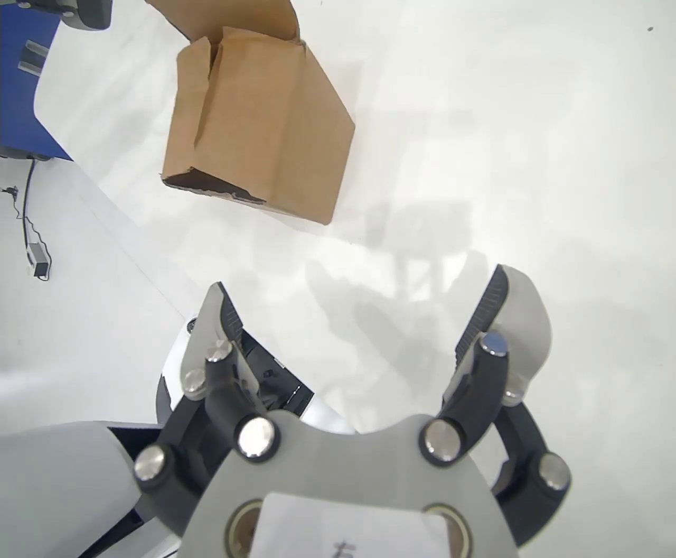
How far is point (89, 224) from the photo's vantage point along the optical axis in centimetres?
137.8

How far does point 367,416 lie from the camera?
195mm

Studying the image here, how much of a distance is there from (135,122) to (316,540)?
15.78 inches

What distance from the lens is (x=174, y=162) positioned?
0.452 feet

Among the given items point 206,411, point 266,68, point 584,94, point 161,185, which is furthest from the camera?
point 161,185

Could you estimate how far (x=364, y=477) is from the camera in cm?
5.0

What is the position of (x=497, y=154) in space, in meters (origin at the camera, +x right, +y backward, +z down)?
(0.099, -0.161, -0.072)

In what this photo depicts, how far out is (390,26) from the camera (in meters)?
0.180

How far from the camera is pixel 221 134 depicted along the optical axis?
0.406 ft

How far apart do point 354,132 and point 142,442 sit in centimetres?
54.0

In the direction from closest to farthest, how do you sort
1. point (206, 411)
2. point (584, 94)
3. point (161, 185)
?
point (206, 411)
point (584, 94)
point (161, 185)

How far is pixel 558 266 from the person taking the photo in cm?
15.2

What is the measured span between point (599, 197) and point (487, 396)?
159 mm

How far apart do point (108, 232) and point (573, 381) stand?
1878 mm

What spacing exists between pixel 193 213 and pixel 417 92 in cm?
22.8

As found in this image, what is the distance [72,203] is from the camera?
4.725 feet

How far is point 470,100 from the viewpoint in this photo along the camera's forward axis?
164 millimetres

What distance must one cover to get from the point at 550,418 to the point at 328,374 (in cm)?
15.2

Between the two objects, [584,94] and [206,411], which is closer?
[206,411]

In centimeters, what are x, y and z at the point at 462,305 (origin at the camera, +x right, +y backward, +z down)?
(8.0, -17.0, 2.7)

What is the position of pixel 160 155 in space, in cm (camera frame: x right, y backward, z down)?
(-20.0, -26.3, -12.0)

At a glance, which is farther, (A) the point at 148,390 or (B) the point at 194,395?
(A) the point at 148,390

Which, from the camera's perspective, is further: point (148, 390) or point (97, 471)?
point (148, 390)
